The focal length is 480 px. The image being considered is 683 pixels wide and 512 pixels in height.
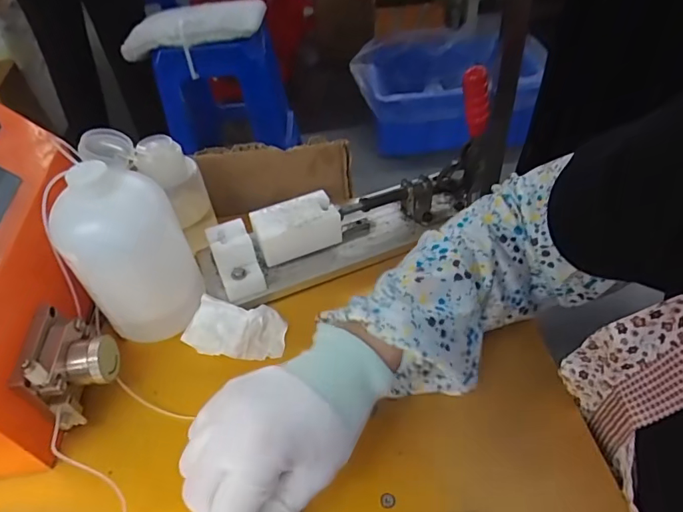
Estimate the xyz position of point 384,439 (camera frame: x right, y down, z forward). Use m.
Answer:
(0.029, 0.123, 0.323)

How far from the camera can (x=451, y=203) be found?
0.47 meters

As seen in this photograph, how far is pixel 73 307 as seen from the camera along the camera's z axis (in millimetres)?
353

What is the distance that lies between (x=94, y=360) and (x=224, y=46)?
1.12 meters

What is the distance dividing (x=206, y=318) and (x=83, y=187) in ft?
0.43

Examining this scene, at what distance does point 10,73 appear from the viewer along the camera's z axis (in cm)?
173.6

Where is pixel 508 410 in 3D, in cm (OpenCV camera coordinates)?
(11.6, 10.8, 33.4)

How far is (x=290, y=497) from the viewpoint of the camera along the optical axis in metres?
0.25

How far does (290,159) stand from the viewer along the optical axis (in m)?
0.48

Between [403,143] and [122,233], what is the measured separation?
54.31 inches

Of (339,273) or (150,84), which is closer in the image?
(339,273)

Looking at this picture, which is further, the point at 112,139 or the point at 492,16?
the point at 492,16

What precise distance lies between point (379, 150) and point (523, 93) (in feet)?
1.58

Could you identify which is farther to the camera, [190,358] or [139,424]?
[190,358]

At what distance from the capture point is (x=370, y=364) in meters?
0.28

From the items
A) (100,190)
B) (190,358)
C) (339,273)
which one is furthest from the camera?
(339,273)

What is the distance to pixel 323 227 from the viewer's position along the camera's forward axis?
0.41m

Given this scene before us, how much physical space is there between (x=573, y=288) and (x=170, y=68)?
50.96 inches

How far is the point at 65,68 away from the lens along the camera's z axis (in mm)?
1571

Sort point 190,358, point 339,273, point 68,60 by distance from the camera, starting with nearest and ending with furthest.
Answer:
point 190,358
point 339,273
point 68,60

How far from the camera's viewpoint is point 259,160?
1.571 feet

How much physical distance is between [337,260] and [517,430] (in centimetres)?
19.7

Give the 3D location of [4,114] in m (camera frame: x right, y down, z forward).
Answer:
(-0.268, -0.113, 0.384)
